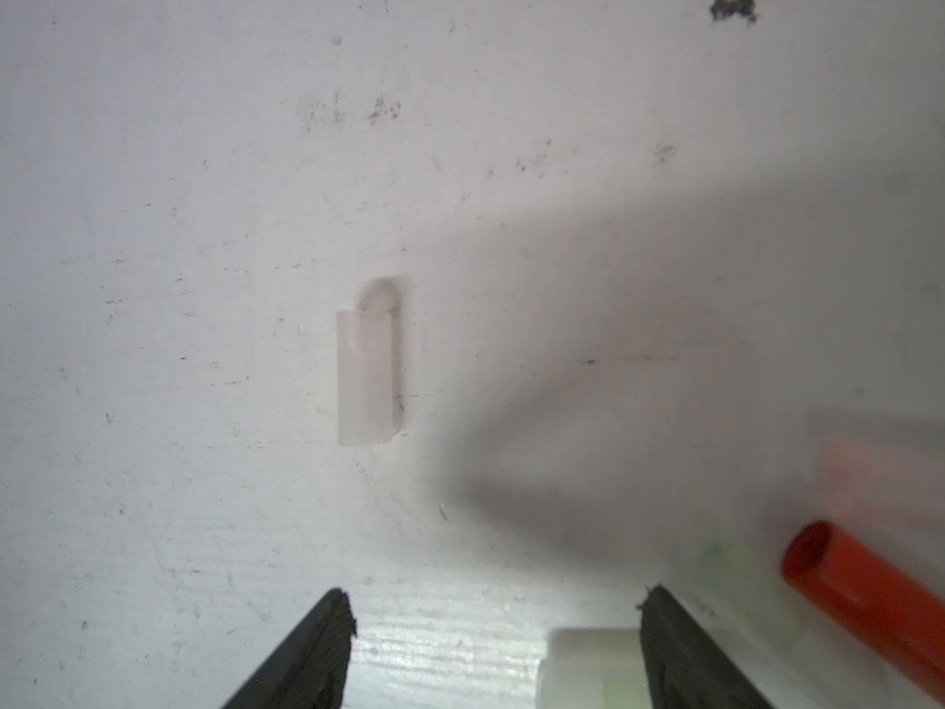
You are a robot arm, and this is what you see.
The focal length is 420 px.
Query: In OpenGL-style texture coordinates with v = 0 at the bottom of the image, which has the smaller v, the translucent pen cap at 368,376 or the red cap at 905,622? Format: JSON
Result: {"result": "the red cap"}
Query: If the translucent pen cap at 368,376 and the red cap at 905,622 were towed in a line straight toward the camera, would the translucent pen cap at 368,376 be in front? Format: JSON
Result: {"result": "no"}
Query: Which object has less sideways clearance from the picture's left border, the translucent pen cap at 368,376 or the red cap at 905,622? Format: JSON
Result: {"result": "the translucent pen cap"}
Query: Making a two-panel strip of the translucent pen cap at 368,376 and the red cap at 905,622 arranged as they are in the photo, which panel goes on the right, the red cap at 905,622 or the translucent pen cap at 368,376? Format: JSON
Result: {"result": "the red cap"}
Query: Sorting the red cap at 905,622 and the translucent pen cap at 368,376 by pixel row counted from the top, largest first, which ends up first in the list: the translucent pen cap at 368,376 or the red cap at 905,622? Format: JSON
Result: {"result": "the red cap"}
